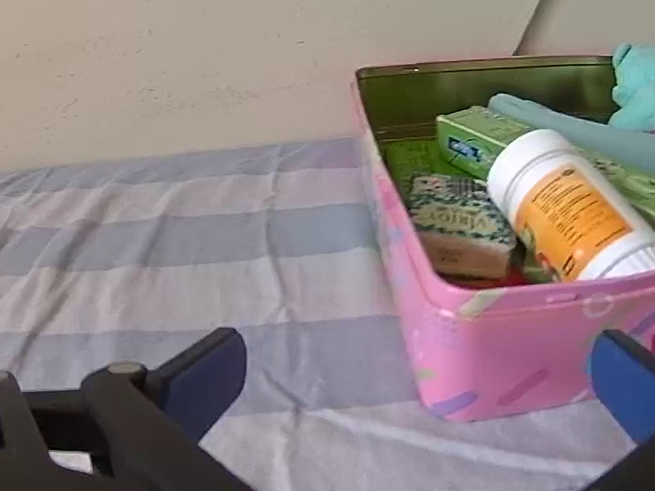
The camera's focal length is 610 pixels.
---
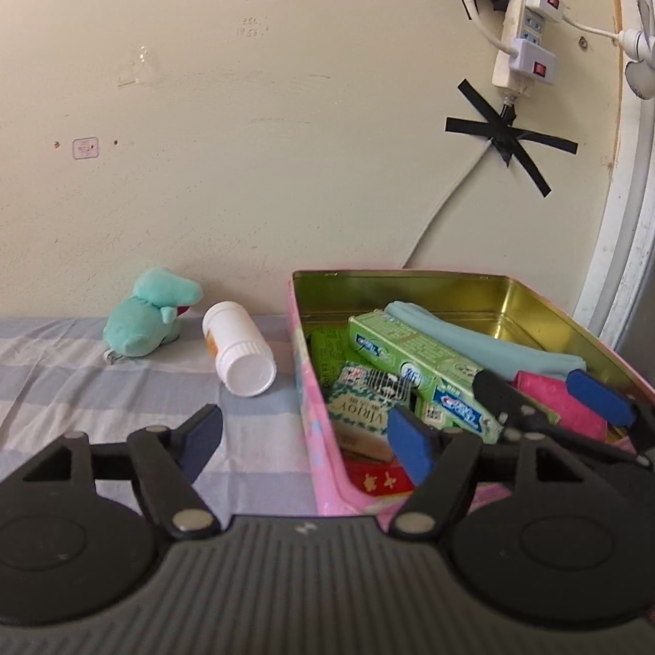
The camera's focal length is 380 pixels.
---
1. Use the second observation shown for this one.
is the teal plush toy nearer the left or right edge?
left
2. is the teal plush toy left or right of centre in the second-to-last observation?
right
